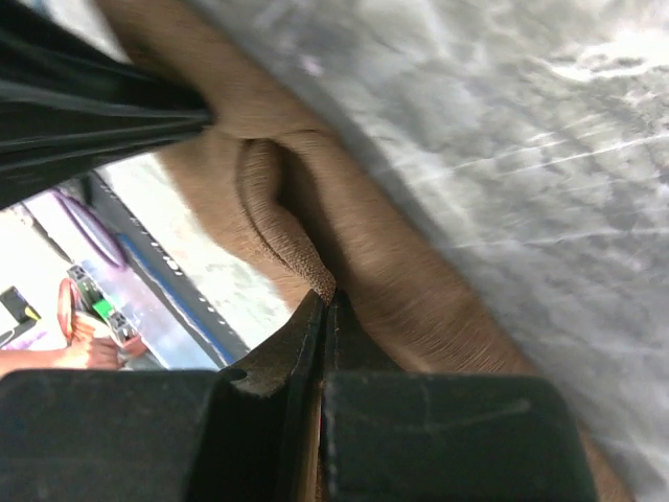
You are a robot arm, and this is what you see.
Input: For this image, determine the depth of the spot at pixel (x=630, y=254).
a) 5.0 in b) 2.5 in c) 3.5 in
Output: c
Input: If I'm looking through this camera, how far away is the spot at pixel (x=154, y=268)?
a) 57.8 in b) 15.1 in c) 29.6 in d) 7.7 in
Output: b
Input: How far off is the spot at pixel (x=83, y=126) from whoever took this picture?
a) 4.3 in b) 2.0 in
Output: a
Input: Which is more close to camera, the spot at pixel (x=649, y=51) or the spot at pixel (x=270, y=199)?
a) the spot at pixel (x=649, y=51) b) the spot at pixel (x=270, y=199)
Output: a
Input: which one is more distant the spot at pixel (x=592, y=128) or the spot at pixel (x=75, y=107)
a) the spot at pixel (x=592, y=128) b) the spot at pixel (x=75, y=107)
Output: b
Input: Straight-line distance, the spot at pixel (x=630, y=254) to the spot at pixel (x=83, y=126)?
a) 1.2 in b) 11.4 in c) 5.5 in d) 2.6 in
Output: c
